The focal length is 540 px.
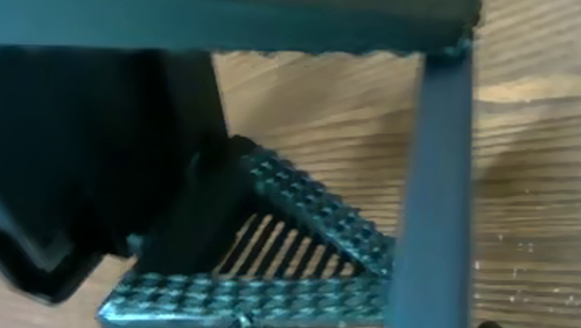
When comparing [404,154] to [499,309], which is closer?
[499,309]

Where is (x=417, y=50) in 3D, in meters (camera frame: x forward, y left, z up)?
(0.075, -0.018, 0.016)

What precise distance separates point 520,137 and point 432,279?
17.7cm

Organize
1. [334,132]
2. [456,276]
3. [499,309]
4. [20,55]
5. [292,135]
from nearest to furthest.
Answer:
[456,276] < [20,55] < [499,309] < [334,132] < [292,135]

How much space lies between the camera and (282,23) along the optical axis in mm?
72

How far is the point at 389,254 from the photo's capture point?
0.454 feet

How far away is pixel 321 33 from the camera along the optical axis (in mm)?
73

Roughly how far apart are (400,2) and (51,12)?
0.150 feet

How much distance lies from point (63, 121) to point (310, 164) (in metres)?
0.197

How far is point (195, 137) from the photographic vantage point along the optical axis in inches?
6.08

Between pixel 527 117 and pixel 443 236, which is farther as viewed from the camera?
pixel 527 117

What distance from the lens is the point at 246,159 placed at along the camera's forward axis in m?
0.167

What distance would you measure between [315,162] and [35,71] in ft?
0.674

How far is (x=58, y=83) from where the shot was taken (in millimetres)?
112

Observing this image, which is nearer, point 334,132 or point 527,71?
point 527,71

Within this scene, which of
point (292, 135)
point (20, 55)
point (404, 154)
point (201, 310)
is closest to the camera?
point (20, 55)

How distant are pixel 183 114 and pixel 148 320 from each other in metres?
0.052

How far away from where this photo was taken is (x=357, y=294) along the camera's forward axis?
13.1 centimetres

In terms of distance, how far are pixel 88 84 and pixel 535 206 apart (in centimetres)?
16.5

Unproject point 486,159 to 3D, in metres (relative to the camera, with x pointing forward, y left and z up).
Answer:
(0.226, -0.086, 0.002)

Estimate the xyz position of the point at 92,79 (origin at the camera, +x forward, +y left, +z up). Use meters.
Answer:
(0.120, 0.041, 0.018)

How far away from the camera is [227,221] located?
15.4 cm

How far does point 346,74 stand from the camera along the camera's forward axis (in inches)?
12.29
